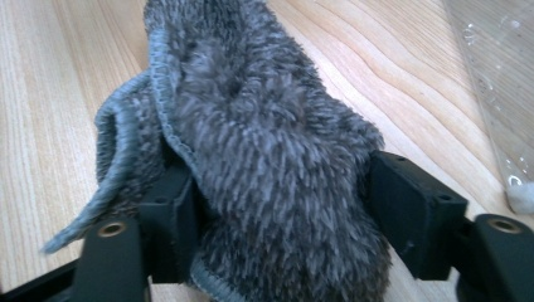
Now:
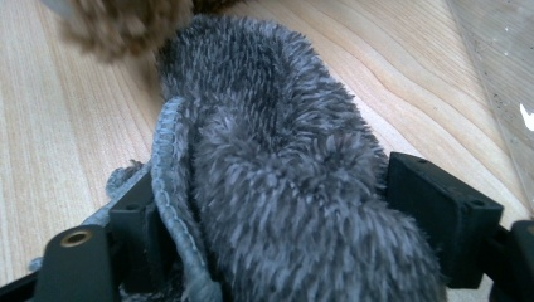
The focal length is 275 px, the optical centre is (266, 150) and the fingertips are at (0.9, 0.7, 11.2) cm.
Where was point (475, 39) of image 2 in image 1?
[464, 27]
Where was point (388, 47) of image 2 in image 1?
[380, 36]
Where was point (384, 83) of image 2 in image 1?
[375, 71]
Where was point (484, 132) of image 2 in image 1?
[466, 115]
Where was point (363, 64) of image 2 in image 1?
[355, 53]
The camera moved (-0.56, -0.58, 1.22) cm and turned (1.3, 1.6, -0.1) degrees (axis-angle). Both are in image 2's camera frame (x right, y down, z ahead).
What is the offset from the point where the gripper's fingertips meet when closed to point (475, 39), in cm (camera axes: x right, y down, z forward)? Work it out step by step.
In image 1: (464, 27)
Lens distortion: small
Without the rotation = (464, 27) rotated by (-1.3, -1.6, 0.1) degrees = (451, 37)
Parallax in x = 451 − 475 = -24 px
Pixels from centre = 451 − 266 = 185 px
Depth = (focal length × move right − pixels from centre × move ahead) / parallax = (275 × (-0.56) − 185 × 1.22) / (-24) = (-154 − 225.7) / (-24) = -379.7 / (-24) = 15.8 cm
Right of the camera ≈ 12.2 cm
Down from the camera ≈ -6.5 cm
From the fingertips = (right, down, depth) − fingertips = (12.2, -6.5, 15.8) − (0.9, 0.7, 11.2) = (11.3, -7.2, 4.6) cm
If I closed now, would that point be between the fingertips? no
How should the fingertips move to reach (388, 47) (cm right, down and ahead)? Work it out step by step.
In image 1: (380, 36)
Lens distortion: small
Without the rotation = (380, 36) rotated by (-1.3, -1.6, 0.1) degrees = (370, 45)
Parallax in x = 370 − 388 = -18 px
Pixels from centre = 370 − 266 = 104 px
Depth = (focal length × move right − pixels from centre × move ahead) / parallax = (275 × (-0.56) − 104 × 1.22) / (-18) = (-154 − 126.88) / (-18) = -280.88 / (-18) = 15.6 cm
Right of the camera = (x − centre x) × depth / focal length = (388 − 266) × 15.6 / 275 = 6.9 cm
Down from the camera = (y − centre y) × depth / focal length = (47 − 150) × 15.6 / 275 = -5.8 cm
From the fingertips = (right, down, depth) − fingertips = (6.9, -5.8, 15.6) − (0.9, 0.7, 11.2) = (6.0, -6.5, 4.4) cm
If I closed now, would that point be between the fingertips? no
